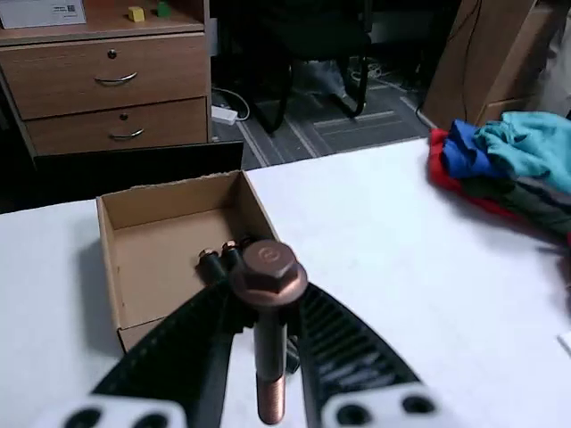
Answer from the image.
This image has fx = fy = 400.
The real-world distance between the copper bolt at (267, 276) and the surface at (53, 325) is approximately 317 millimetres.
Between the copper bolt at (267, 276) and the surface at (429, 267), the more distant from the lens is the surface at (429, 267).
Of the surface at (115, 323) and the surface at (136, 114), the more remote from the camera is the surface at (136, 114).
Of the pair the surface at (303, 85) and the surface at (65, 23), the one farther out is the surface at (303, 85).
